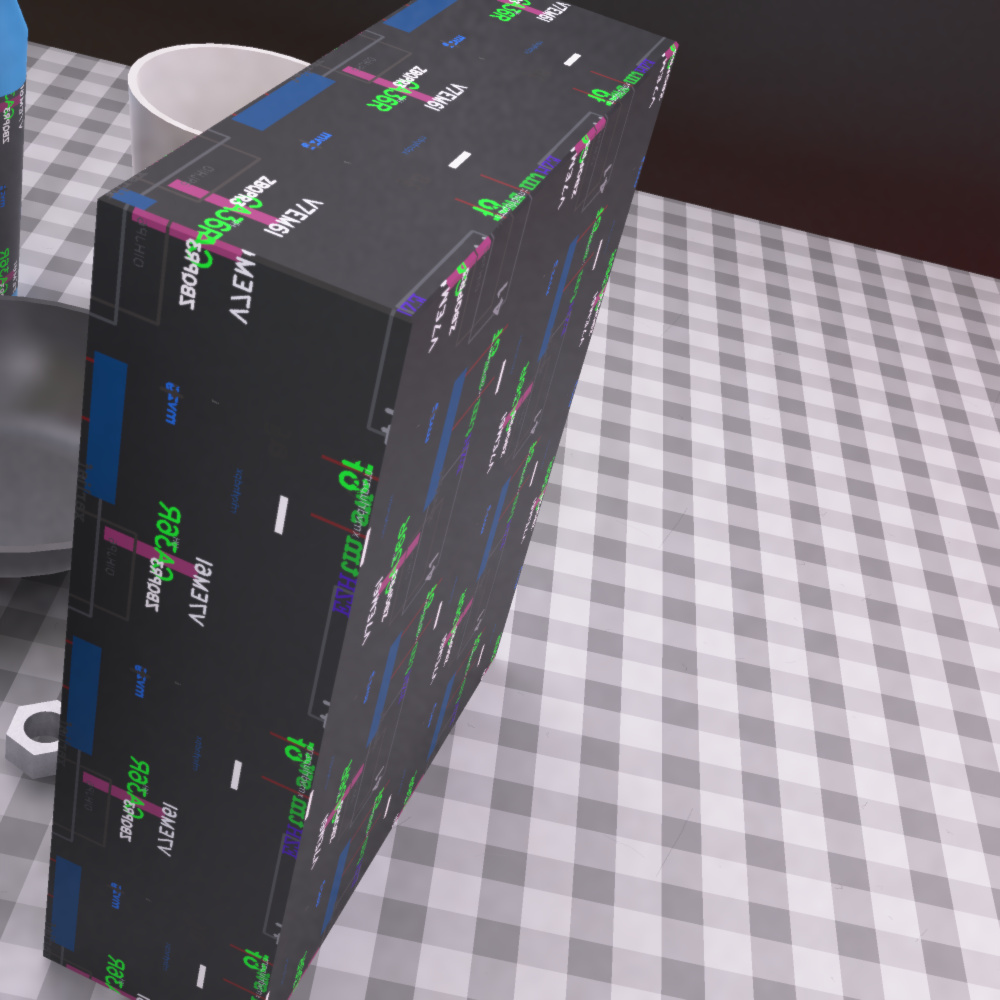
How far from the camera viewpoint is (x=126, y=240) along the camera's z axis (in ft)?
0.889

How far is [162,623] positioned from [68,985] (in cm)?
12.9

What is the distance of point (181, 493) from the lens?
297mm

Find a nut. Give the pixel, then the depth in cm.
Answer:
(29,728), 44.8 cm

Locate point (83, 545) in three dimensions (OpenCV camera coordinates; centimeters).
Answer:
(-8.4, 0.9, 31.4)

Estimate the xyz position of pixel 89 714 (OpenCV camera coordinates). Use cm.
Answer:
(-9.0, 4.7, 34.0)

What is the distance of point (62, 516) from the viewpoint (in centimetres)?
52.5

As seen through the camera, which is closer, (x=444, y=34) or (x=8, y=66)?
(x=444, y=34)

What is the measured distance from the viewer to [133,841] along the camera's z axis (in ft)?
1.175

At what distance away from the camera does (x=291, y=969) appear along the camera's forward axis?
1.274ft

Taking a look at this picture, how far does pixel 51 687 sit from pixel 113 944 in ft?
0.359

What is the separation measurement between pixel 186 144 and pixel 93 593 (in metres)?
0.094

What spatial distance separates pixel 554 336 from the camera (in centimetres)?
39.0

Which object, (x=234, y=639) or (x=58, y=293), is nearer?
(x=234, y=639)

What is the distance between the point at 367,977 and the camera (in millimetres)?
413

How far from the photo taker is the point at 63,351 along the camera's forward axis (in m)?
0.565

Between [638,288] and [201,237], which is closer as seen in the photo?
[201,237]

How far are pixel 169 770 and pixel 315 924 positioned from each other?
7.8 centimetres
